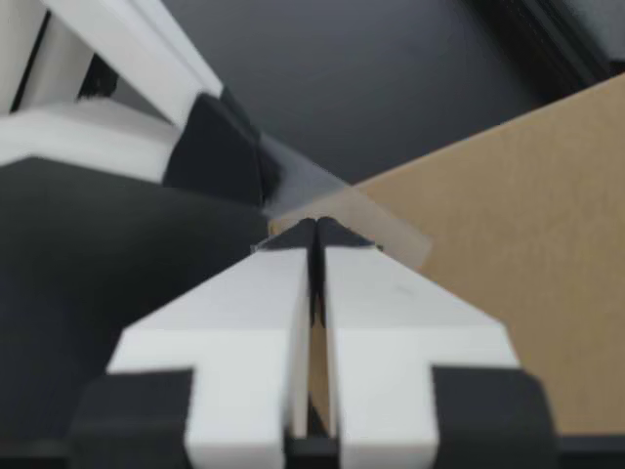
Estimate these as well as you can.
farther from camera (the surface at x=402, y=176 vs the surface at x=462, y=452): surface at x=402, y=176
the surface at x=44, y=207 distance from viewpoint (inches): 11.9
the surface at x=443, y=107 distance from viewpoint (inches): 13.3
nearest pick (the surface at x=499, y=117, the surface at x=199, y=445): surface at x=199, y=445
